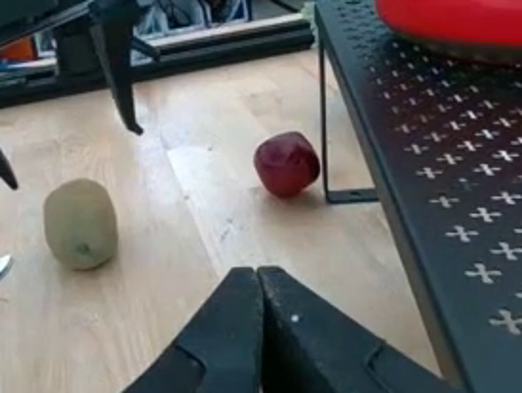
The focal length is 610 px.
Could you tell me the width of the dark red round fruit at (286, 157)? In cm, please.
4.1 centimetres
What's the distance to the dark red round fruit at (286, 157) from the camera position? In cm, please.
42.5 centimetres
